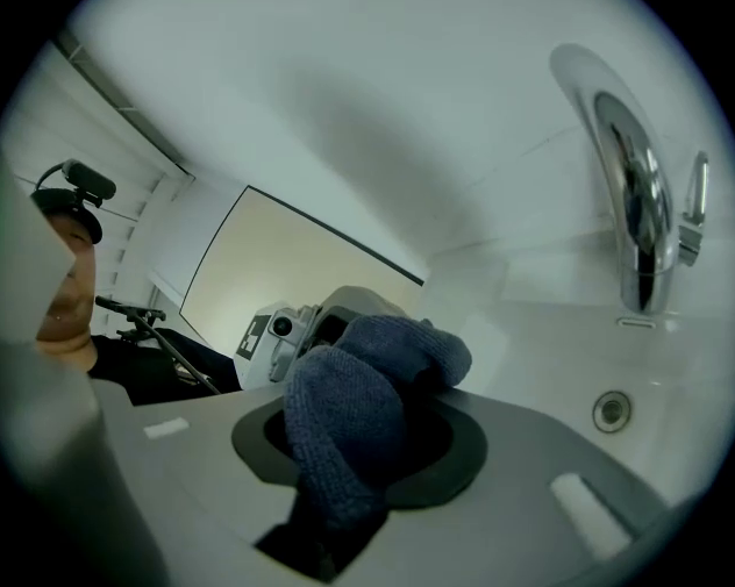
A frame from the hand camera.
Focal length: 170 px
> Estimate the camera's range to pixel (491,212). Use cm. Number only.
26.4
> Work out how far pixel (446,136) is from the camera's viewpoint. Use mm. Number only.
185
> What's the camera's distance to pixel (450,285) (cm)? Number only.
47.3
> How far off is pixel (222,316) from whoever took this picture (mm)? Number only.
793
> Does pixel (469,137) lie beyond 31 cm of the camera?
no
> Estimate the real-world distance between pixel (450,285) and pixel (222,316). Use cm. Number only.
108.7
